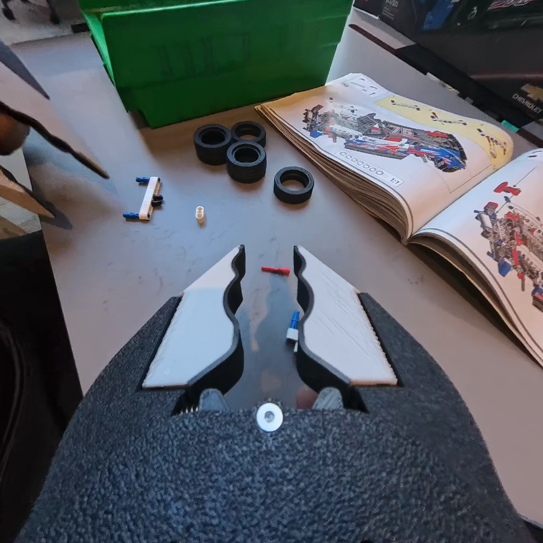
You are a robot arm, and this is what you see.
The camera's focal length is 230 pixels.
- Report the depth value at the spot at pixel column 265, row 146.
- 284 mm
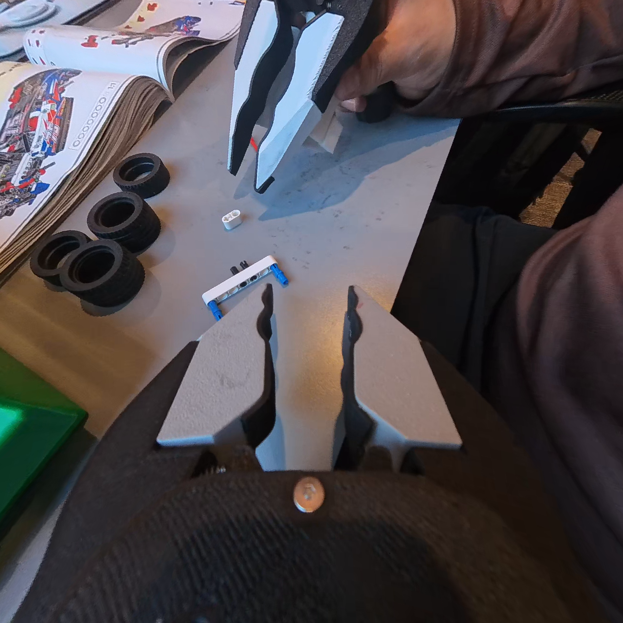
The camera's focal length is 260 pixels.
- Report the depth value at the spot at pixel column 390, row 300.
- 168 mm
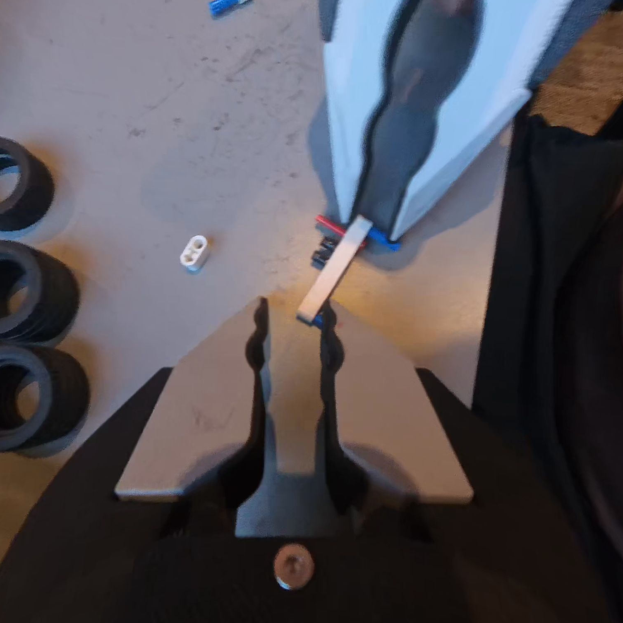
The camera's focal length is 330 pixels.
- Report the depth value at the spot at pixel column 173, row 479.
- 62 mm
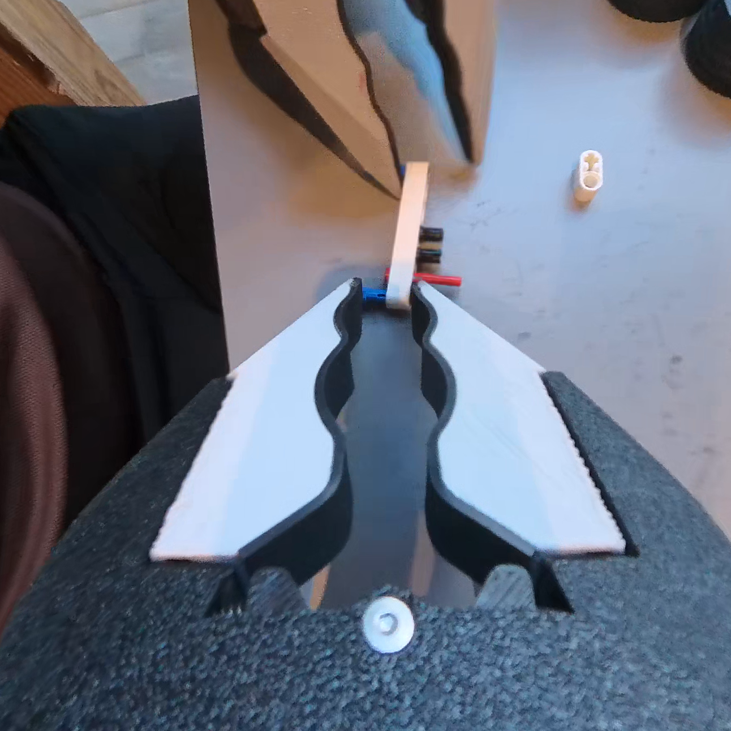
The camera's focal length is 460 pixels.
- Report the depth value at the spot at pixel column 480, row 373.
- 96 mm
